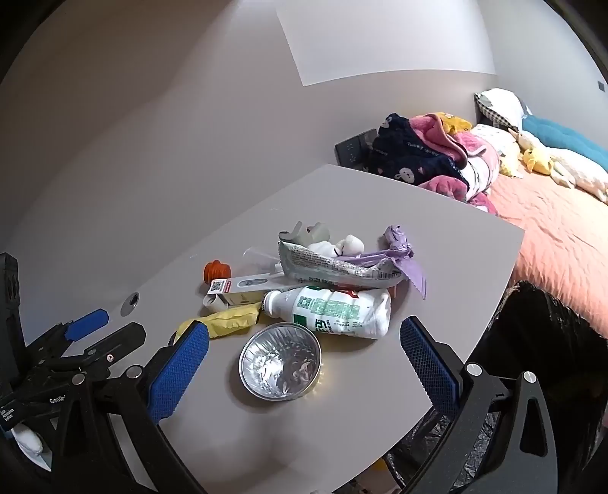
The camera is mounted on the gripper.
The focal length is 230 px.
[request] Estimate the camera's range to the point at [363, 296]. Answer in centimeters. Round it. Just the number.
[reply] 22
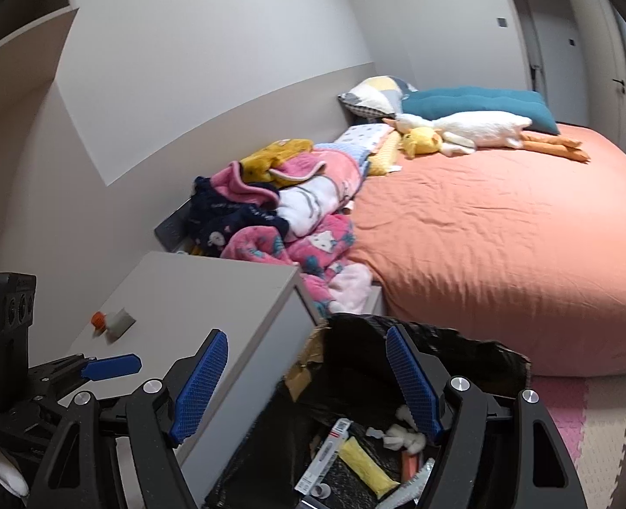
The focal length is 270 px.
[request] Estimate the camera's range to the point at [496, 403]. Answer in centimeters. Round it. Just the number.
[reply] 6
